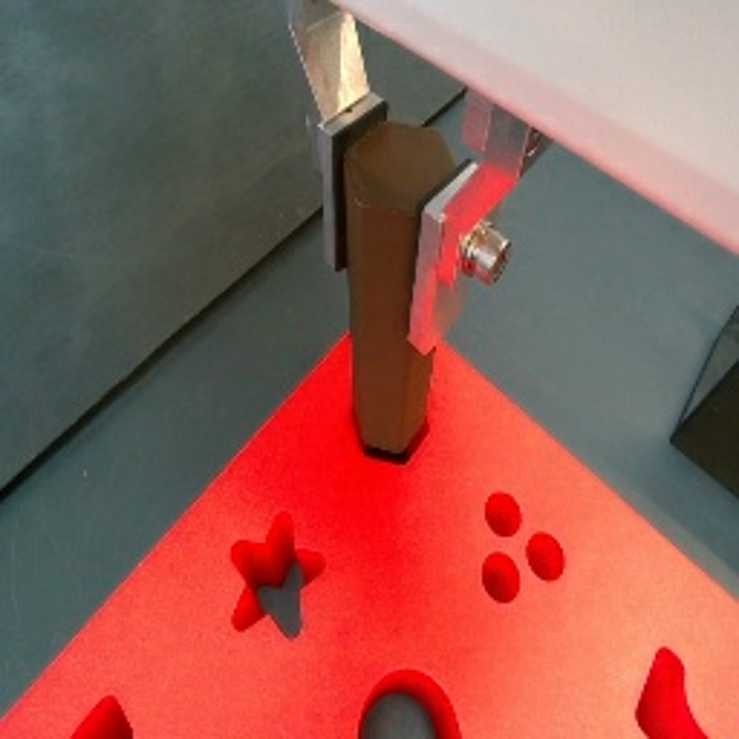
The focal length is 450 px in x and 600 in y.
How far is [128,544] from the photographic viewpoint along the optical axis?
23.0 centimetres

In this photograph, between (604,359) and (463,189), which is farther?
(604,359)

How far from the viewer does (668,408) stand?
267 mm

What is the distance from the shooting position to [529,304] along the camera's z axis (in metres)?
0.301

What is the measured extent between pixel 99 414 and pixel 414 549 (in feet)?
0.643

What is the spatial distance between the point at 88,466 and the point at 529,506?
0.230 m

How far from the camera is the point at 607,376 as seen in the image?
27.6 centimetres

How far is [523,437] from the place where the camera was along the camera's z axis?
0.201 meters

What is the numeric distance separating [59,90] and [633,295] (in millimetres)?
360

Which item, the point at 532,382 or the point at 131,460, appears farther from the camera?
the point at 532,382

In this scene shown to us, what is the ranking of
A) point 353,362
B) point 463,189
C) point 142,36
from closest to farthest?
point 463,189 < point 353,362 < point 142,36

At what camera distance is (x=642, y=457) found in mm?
252

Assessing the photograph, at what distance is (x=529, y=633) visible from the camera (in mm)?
166

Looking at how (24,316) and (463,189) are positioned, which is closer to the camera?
(463,189)

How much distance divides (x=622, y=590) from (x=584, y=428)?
0.327 feet

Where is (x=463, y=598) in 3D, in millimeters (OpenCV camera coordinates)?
(39, 65, 171)

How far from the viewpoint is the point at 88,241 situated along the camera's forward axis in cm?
25.0

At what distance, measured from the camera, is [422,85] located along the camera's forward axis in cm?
37.1

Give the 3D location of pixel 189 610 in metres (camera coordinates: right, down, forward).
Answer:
(-0.065, 0.067, 0.169)

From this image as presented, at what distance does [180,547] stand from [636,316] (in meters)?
0.292

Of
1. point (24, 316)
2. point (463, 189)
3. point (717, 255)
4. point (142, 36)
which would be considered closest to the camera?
point (463, 189)

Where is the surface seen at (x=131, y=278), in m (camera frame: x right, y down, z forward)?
(-0.135, -0.041, 0.264)

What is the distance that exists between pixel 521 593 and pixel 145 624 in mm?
142
